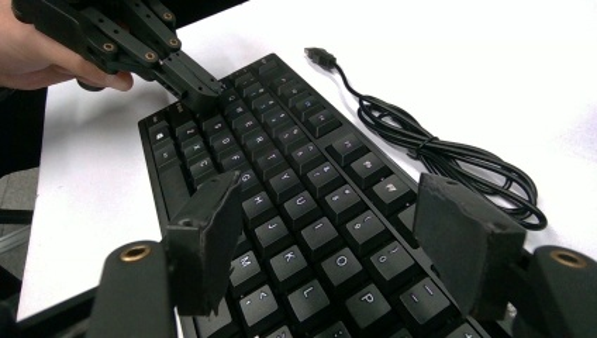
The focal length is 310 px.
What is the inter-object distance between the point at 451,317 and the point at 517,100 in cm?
15.8

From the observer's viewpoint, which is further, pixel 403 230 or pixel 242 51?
pixel 242 51

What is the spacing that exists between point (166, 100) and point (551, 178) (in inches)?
11.48

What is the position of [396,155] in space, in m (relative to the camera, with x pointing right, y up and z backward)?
(0.061, 0.008, -0.189)

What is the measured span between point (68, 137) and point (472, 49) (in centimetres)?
35.6

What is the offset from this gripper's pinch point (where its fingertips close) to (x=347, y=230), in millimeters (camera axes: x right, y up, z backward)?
(14, -22, -29)

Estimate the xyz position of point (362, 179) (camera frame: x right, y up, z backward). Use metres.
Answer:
(0.033, -0.005, -0.156)

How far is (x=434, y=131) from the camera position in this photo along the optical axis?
0.196 m

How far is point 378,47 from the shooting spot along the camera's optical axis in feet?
0.892

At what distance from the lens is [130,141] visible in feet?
0.836

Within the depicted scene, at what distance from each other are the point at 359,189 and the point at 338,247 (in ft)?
0.110

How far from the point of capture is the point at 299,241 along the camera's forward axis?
0.147m

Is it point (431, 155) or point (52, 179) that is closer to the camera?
point (431, 155)

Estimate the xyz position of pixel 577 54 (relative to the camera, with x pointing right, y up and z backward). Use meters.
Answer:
(0.198, 0.081, -0.215)

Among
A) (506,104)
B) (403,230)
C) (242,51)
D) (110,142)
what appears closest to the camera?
(403,230)

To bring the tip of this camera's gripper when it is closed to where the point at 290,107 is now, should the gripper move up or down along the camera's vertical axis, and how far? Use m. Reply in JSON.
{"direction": "up", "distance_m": 0.049}

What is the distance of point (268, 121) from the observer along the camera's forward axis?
203 mm

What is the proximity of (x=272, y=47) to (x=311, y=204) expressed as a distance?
21.3 centimetres

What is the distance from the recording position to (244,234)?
15.3 centimetres

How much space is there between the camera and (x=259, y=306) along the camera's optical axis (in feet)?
0.420

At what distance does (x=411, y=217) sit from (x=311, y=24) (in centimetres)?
26.0

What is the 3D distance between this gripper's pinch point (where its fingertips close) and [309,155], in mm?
64

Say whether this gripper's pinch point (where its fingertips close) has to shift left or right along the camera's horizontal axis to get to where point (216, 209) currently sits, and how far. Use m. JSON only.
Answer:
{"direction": "left", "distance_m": 0.029}

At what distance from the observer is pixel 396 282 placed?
123 millimetres

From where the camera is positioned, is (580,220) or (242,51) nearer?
(580,220)

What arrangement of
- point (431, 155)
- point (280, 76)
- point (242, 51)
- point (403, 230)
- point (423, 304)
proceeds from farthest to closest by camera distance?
1. point (242, 51)
2. point (280, 76)
3. point (431, 155)
4. point (403, 230)
5. point (423, 304)

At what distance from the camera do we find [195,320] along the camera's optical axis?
131 millimetres
